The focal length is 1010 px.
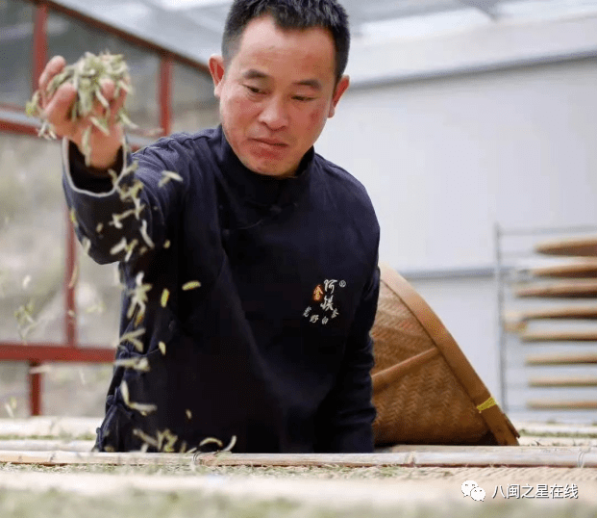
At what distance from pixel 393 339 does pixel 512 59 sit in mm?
4540

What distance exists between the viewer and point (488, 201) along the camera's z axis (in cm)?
649

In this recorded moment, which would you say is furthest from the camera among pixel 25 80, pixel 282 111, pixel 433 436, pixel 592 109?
pixel 592 109

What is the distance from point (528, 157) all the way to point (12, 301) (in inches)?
133

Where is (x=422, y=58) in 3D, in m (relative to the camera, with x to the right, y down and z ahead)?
(0.80, -1.30, 6.57)

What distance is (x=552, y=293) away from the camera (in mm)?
4453

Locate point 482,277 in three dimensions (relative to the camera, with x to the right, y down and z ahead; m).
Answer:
(1.17, 0.12, 6.47)

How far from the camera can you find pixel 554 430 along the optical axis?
2555 millimetres

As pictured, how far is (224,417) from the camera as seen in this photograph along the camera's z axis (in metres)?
1.65

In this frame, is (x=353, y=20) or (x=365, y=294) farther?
(x=353, y=20)

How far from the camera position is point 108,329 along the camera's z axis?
216 inches

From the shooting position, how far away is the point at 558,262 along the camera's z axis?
5.51 m

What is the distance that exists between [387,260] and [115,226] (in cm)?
571

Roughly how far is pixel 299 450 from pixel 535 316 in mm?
3070

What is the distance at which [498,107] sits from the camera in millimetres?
6477

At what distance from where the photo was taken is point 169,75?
19.9ft

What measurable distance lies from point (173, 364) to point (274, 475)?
612mm

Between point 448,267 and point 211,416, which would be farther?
point 448,267

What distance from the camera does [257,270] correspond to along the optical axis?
162cm

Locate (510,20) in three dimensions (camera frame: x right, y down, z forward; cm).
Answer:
(133, -149, 637)

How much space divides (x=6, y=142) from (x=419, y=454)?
4017 millimetres

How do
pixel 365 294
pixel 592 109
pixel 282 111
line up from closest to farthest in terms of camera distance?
pixel 282 111
pixel 365 294
pixel 592 109

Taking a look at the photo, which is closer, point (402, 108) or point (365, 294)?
point (365, 294)
